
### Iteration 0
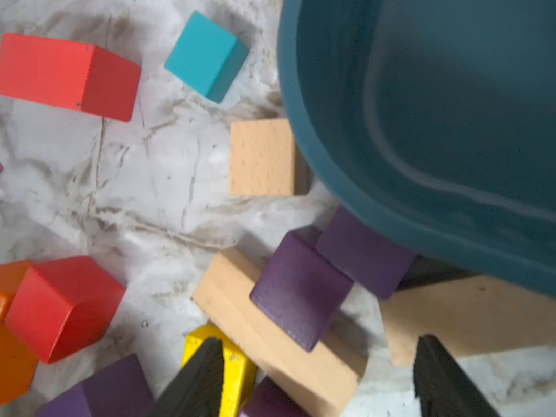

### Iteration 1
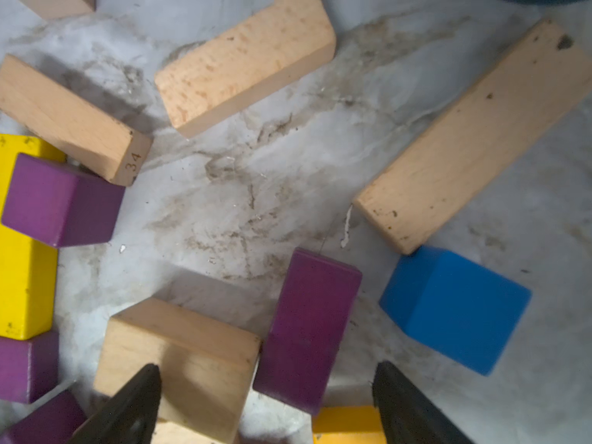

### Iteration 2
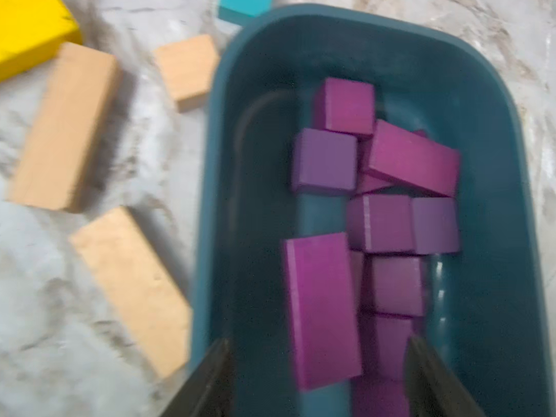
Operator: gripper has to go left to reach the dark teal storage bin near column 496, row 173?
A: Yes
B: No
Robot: B
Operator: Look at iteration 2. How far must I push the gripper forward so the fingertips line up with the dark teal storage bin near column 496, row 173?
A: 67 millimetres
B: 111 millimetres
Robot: B
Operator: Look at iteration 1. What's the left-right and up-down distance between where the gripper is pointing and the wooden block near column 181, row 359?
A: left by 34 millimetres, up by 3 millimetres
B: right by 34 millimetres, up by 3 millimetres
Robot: A
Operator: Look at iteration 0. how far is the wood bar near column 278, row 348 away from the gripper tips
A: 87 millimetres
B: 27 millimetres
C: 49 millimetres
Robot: C
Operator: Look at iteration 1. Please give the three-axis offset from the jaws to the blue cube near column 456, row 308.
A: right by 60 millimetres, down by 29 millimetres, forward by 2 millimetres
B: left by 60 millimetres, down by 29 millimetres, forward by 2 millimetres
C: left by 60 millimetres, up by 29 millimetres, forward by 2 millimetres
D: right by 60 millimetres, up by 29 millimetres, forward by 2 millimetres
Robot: D
